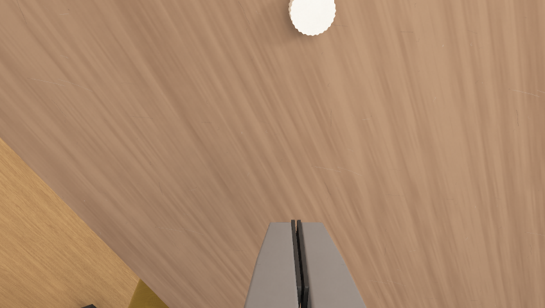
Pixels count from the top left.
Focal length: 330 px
the point at [387, 214] depth from viewpoint	339 mm.
the point at [385, 280] depth value	389 mm.
depth reading for the cap @ [312, 15]	221 mm.
viewer distance to the point at [264, 118]	284 mm.
